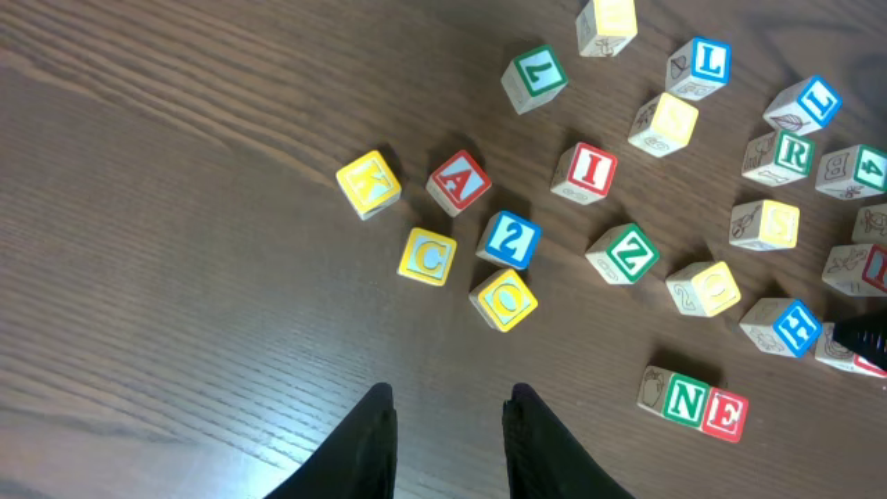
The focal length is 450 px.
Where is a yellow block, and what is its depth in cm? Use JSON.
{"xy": [715, 286], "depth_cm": 30.5}
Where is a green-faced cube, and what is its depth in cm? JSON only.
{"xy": [534, 78], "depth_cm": 29.7}
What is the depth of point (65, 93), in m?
0.28
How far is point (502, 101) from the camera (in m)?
0.32
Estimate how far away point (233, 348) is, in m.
0.28
